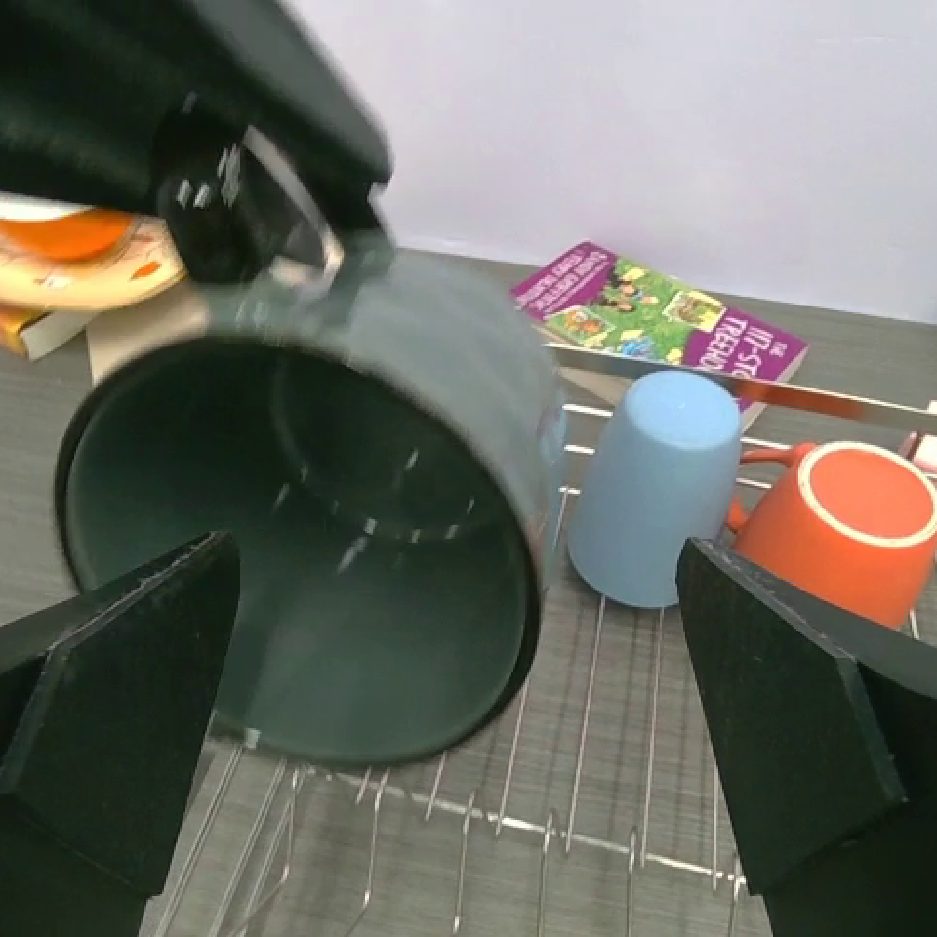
Q1. For 'the gripper does not have the light-blue cup located at column 658, row 479 on its ___ side' to be accurate in the camera view, which word goes in the blank, right or left?
A) right B) left
A1. B) left

Q2. If the light-blue cup located at column 658, row 479 were pushed sideways toward the image's nearest edge, would it go left or right?
A) right B) left
A2. A) right

